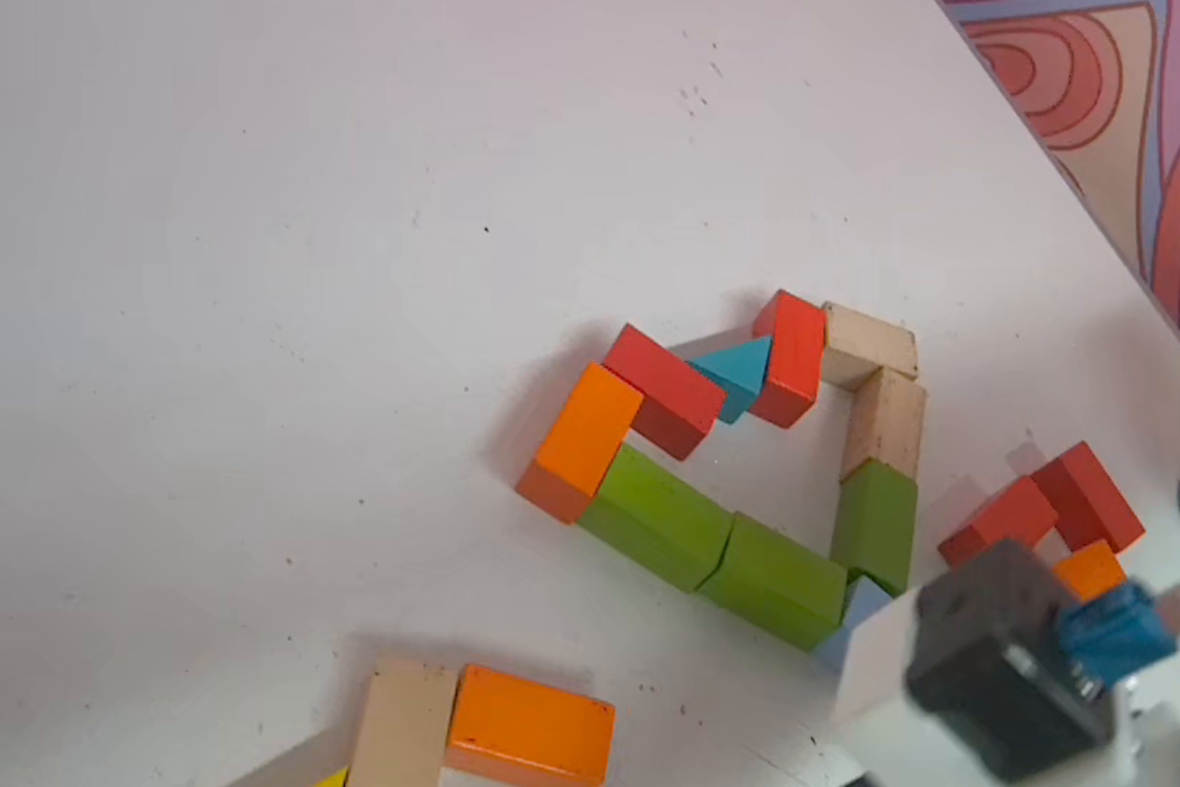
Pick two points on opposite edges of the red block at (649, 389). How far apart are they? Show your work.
Physical span ≈ 5.8 cm
Edges: (603, 359), (710, 430)
Span in the image = √((710 - 603)² + (430 - 359)²) = 128 px
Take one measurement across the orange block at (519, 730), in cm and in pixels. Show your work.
Physical span ≈ 5.9 cm
Edges: (453, 713), (608, 754)
Span in the image = √((608 - 453)² + (754 - 713)²) = 160 px
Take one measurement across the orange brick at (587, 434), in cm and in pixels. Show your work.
Physical span ≈ 6.6 cm
Edges: (543, 510), (620, 379)
Span in the image = √((620 - 543)² + (510 - 379)²) = 152 px
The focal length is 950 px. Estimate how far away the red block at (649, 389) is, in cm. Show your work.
Distance from the camera = focal length · physical span / span in the image = 950 · 5.8 / 128 = 43.0 cm
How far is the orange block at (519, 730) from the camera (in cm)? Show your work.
Distance from the camera = focal length · physical span / span in the image = 950 · 5.9 / 160 = 35.0 cm
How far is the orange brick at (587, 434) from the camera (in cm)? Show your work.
Distance from the camera = focal length · physical span / span in the image = 950 · 6.6 / 152 = 41.2 cm
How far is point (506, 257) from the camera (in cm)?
47.9
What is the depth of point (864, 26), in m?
0.729
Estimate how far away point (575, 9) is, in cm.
59.3
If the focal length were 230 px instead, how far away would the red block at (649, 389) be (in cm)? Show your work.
Distance from the camera = focal length · physical span / span in the image = 230 · 5.8 / 128 = 10.4 cm
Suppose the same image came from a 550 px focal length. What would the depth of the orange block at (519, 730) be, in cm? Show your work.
Distance from the camera = focal length · physical span / span in the image = 550 · 5.9 / 160 = 20.3 cm
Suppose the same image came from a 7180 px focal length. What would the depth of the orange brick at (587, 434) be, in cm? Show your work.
Distance from the camera = focal length · physical span / span in the image = 7180 · 6.6 / 152 = 311.8 cm
